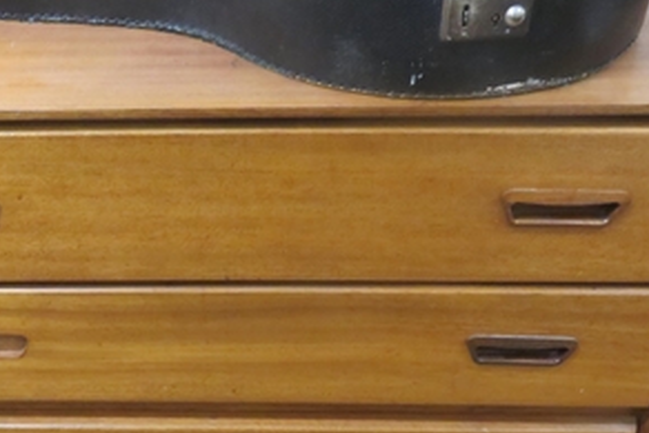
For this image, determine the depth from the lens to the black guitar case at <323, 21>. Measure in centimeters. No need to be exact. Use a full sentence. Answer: From the lens, the black guitar case at <323, 21> is about 86 centimeters away.
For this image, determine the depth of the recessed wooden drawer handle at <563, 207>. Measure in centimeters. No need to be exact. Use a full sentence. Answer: From the lens, the recessed wooden drawer handle at <563, 207> is about 93 centimeters away.
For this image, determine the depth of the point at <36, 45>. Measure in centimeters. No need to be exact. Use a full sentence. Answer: From the lens, the point at <36, 45> is about 95 centimeters away.
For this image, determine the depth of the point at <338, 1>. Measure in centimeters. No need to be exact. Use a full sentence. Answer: From the lens, the point at <338, 1> is about 85 centimeters away.
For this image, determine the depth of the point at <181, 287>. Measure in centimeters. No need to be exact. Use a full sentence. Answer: From the lens, the point at <181, 287> is about 99 centimeters away.
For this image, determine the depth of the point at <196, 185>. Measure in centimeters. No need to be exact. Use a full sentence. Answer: From the lens, the point at <196, 185> is about 92 centimeters away.
